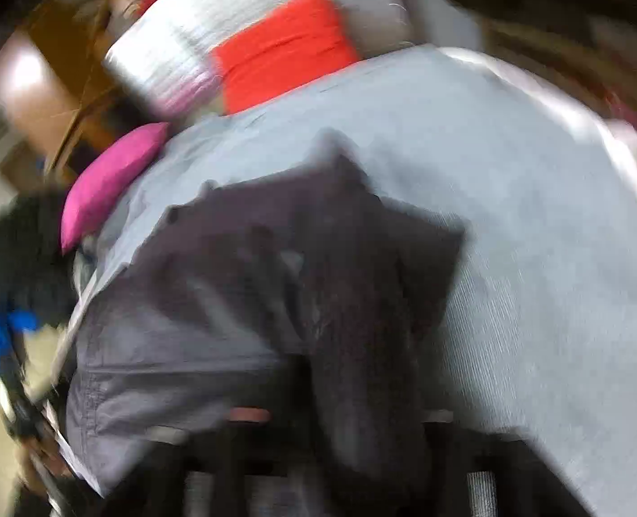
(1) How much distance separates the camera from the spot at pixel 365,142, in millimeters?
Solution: 287 mm
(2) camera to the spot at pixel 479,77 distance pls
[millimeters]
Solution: 297 mm
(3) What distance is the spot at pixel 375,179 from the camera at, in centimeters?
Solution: 24.0 cm
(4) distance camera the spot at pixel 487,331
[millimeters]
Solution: 127 mm
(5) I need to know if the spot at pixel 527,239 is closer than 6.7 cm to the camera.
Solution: No
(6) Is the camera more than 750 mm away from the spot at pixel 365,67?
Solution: No
